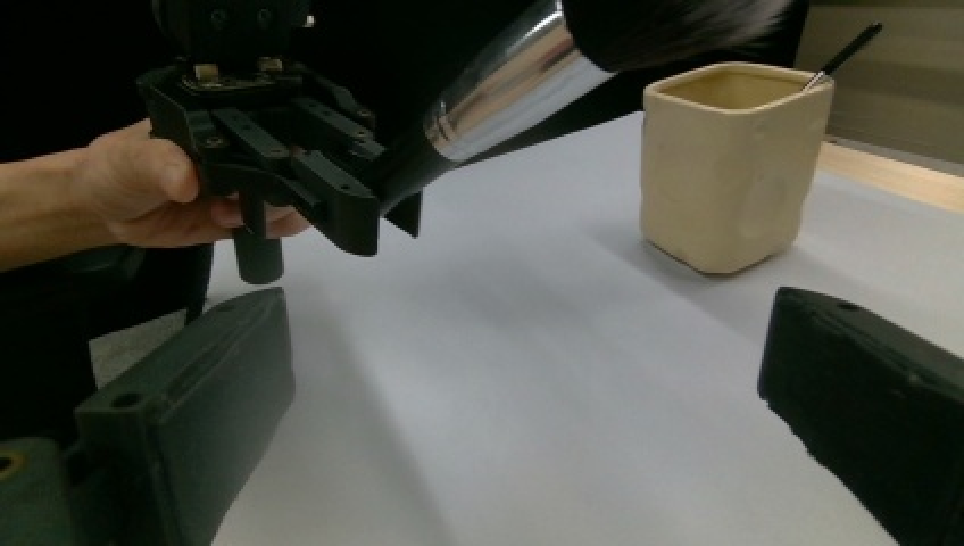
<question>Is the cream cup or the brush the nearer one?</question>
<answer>brush</answer>
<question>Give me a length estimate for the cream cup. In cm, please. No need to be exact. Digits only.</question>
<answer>14</answer>
